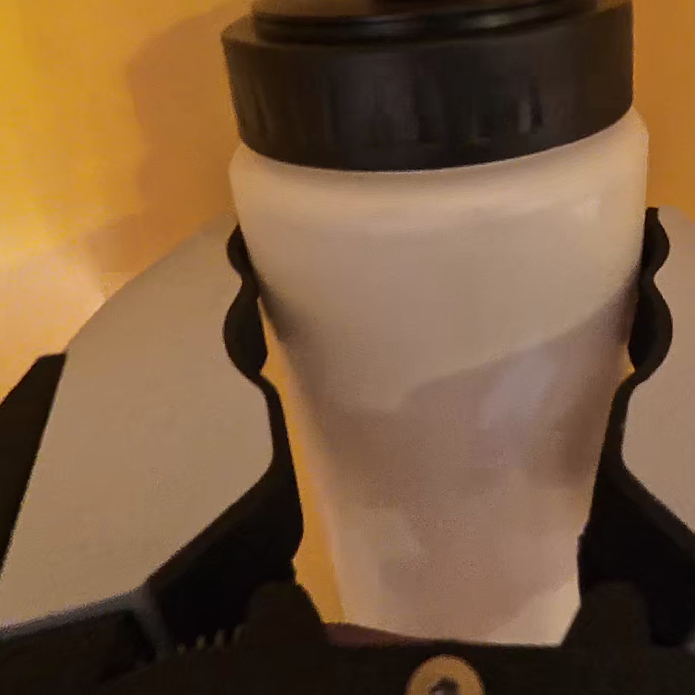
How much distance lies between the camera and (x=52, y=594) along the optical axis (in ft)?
0.228

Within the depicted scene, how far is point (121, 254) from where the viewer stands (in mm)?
149

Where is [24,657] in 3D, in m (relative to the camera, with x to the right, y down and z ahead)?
(-0.027, 0.026, 0.065)

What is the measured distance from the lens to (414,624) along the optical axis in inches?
5.56

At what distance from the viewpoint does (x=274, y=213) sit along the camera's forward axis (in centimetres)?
8.7

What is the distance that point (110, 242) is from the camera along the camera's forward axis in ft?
0.482

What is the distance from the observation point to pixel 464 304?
0.269 ft

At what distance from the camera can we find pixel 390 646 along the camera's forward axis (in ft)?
0.186

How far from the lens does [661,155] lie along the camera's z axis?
4.96 inches

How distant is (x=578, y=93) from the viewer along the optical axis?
0.232 ft
